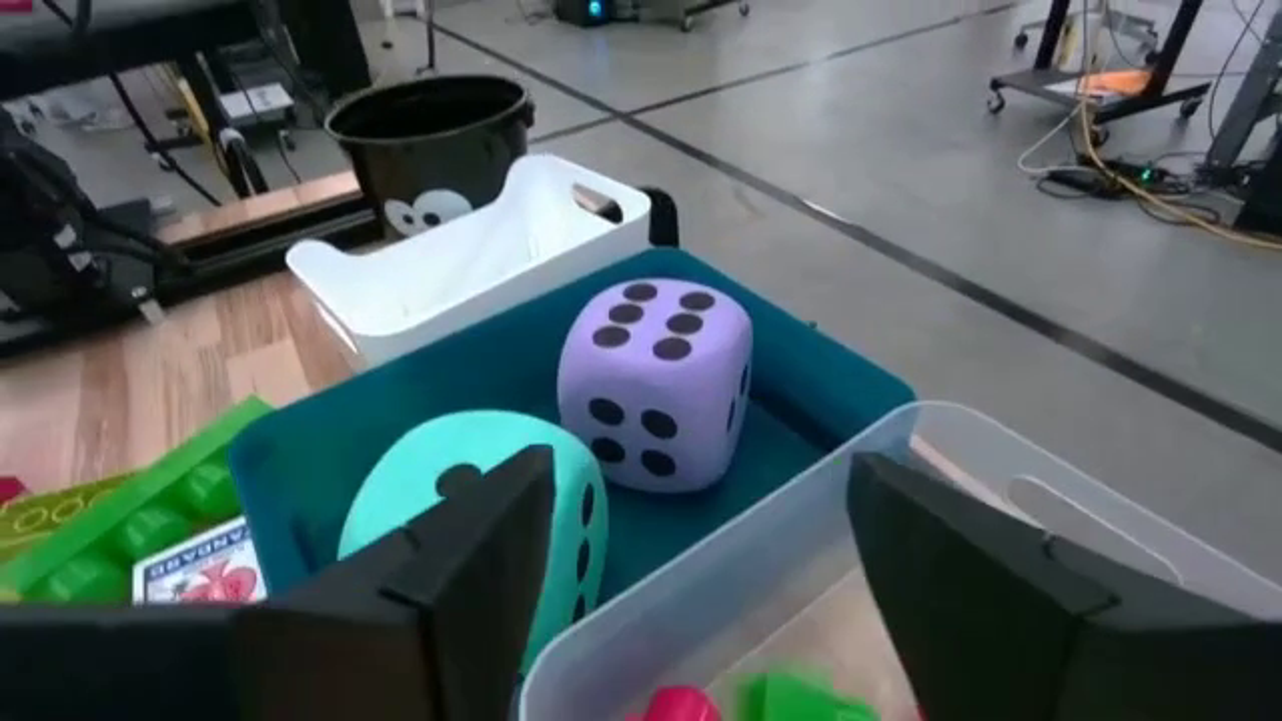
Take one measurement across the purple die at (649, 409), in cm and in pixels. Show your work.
Actual size ~ 10.2 cm
Endpoints: (640, 487), (666, 279)
Apparent size = sqrt((666 - 640)**2 + (487 - 279)**2) = 210 px
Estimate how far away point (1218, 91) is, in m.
2.633
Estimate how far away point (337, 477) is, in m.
0.322
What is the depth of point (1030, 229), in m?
2.097
